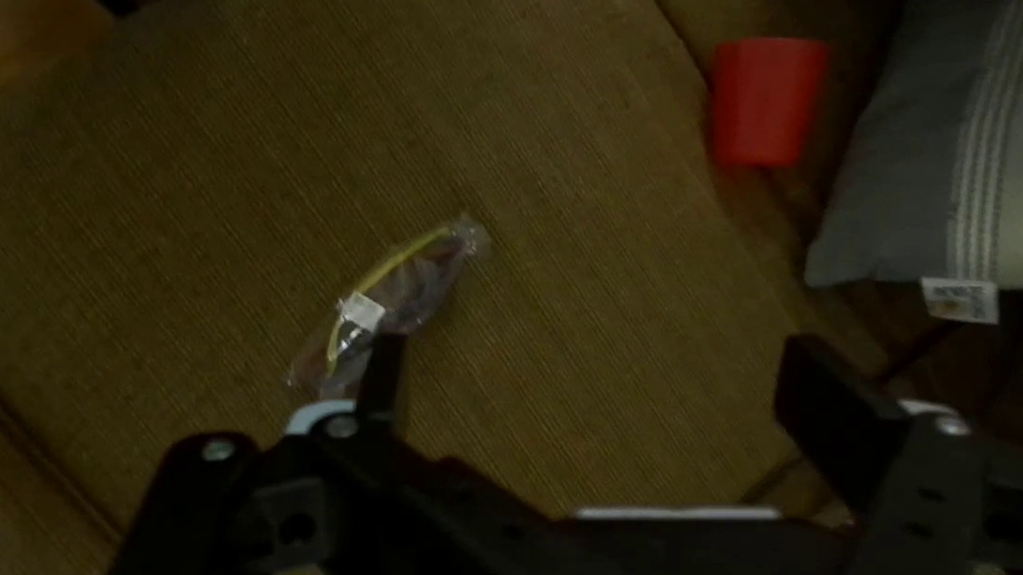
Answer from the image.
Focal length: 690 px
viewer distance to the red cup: 0.479m
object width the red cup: 0.075m
